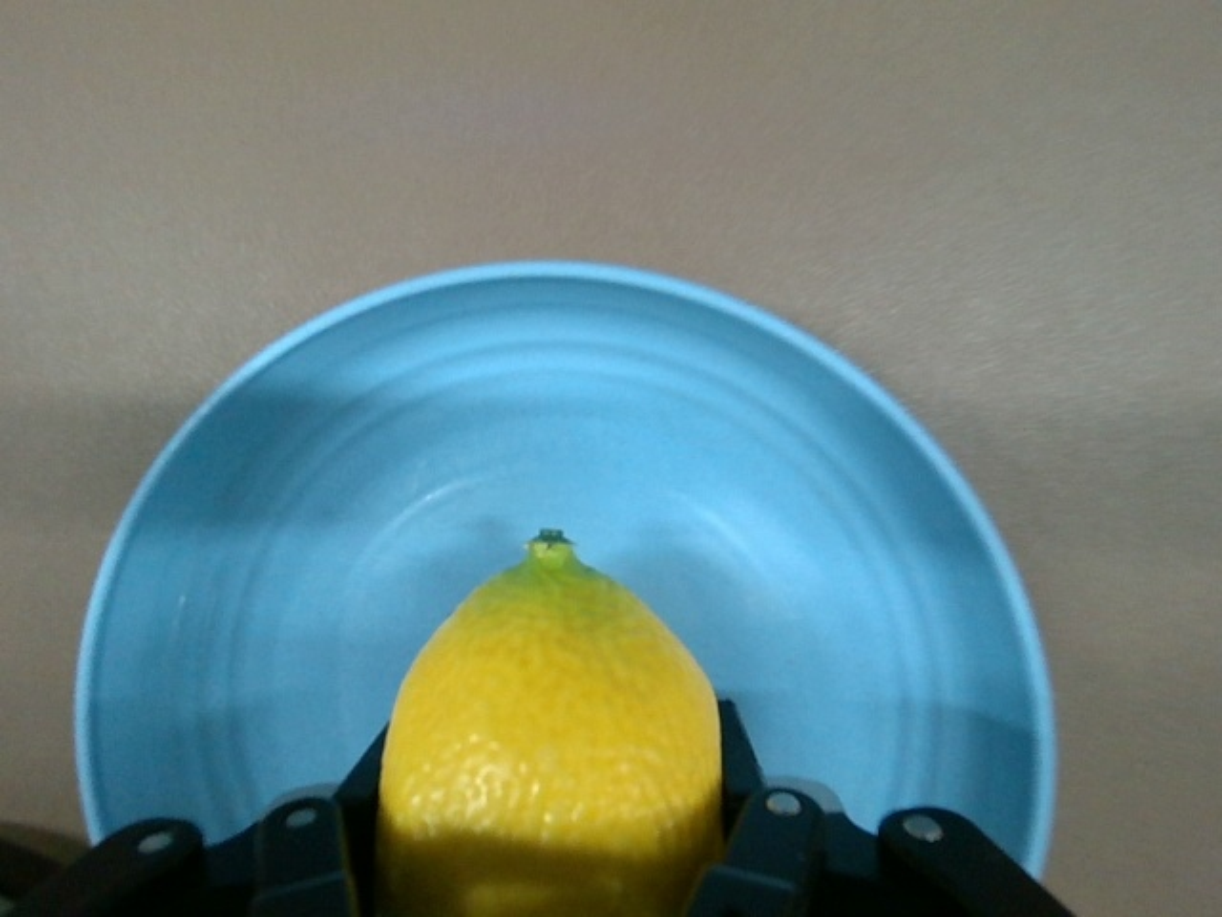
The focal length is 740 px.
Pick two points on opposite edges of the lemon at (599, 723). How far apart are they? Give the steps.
Real size ~ 5.3 cm
Edge pixels: (390, 723), (718, 723)
Size in pixels = 718 - 390 = 328 px
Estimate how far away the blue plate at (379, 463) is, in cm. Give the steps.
Real size ~ 18.4 cm
Edge pixels: (111, 542), (1017, 575)
Size in pixels = sqrt((1017 - 111)**2 + (575 - 542)**2) = 907 px
Distance from the camera = focal length * real size / size in pixels = 740 * 18.4 / 907 = 15.0 cm
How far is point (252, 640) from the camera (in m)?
0.158
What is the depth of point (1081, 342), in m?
0.156
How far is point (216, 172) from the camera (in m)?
0.167
